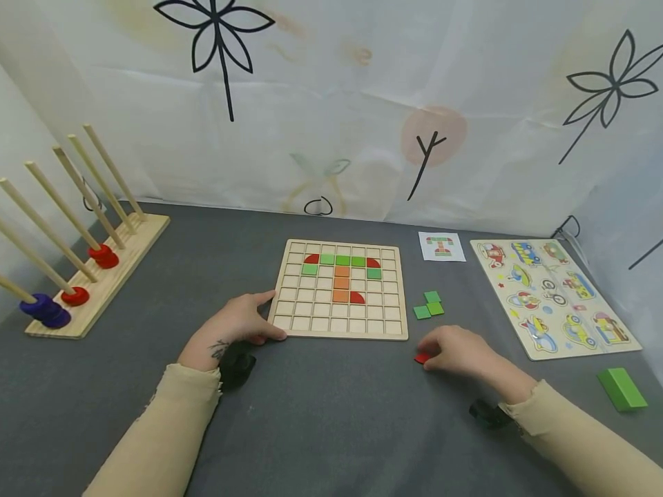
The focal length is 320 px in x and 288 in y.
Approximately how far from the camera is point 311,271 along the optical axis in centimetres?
60.2

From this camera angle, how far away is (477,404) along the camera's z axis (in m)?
0.399

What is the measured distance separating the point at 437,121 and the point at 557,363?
479 millimetres

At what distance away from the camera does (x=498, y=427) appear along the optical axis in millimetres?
373

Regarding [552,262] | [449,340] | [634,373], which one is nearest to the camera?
[449,340]

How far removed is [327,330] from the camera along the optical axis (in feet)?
1.698

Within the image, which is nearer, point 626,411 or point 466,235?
point 626,411

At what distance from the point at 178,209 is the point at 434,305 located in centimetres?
56.4

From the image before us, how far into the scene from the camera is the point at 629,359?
19.43 inches

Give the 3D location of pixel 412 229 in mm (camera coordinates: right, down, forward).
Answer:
(180, -47, 701)

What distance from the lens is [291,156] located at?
2.002ft

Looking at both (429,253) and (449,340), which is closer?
(449,340)

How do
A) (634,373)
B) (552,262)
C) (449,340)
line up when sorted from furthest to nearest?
(552,262), (634,373), (449,340)

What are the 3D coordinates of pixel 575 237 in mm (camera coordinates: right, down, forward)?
(572, -29, 692)

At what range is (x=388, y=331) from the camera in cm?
51.7

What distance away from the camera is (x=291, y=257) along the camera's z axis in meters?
0.623

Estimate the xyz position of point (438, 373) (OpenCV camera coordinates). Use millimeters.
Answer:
(155, 201, 455)

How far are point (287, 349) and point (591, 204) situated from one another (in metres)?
0.701

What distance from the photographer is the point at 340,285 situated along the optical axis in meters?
0.580

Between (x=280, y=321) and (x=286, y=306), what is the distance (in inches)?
1.31

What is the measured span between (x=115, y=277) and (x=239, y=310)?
0.827 feet

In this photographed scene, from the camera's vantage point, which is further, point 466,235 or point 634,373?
point 466,235

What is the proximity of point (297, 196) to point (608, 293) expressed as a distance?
26.41 inches
